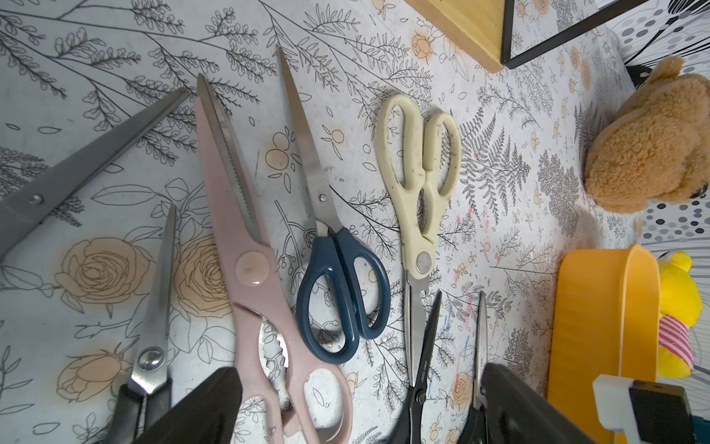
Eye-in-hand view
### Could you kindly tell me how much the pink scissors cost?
Sorry, I can't tell their price from a photo.

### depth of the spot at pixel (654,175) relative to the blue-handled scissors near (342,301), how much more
15.6 cm.

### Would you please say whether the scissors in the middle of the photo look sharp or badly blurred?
They look reasonably sharp, without heavy blur.

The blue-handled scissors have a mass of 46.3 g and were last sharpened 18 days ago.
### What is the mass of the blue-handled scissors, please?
46.3 g

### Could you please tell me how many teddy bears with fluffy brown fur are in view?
There is one fluffy brown teddy bear in view.

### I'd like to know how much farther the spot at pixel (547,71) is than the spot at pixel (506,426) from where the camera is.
23.8 cm.

